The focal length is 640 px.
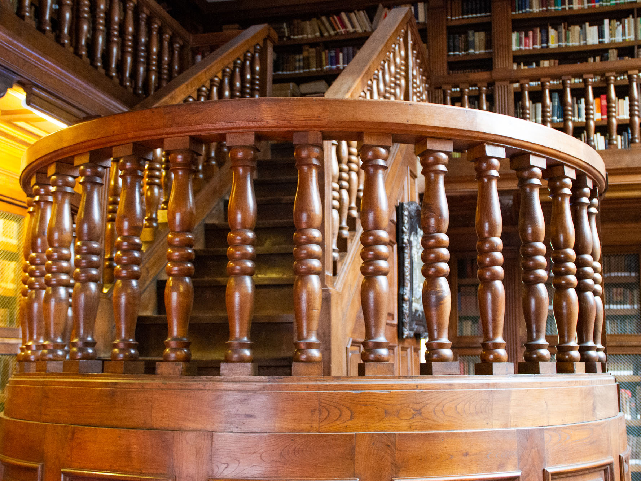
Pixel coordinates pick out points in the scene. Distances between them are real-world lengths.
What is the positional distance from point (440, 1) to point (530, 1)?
834mm

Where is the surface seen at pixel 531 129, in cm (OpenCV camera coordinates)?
(52, -27, 157)

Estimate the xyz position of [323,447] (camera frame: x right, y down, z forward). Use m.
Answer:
(0.01, 0.43, 1.32)

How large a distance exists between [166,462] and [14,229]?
332cm

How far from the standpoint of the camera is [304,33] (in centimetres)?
646

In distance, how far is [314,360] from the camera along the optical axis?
55.0 inches

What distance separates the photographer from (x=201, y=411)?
1.37m

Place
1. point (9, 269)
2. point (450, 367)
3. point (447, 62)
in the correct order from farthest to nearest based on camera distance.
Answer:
point (447, 62), point (9, 269), point (450, 367)

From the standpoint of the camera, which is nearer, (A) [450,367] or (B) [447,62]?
(A) [450,367]

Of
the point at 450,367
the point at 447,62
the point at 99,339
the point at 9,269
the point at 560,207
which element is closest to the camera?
the point at 450,367

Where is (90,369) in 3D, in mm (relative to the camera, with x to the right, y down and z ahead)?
(-575, 323, 1611)

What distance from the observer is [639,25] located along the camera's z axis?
5.64 meters

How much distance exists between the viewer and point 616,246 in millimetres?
6095

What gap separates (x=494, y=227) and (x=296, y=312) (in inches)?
20.2

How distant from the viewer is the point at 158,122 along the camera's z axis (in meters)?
1.50

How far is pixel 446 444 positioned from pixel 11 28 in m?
2.80

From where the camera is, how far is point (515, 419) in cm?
142

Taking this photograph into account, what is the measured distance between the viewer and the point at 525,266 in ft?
5.37

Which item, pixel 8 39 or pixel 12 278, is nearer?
pixel 8 39

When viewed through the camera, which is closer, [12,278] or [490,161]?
[490,161]

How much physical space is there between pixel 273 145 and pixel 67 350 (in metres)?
2.90

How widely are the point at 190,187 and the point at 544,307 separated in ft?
3.05

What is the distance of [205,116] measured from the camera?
57.4 inches
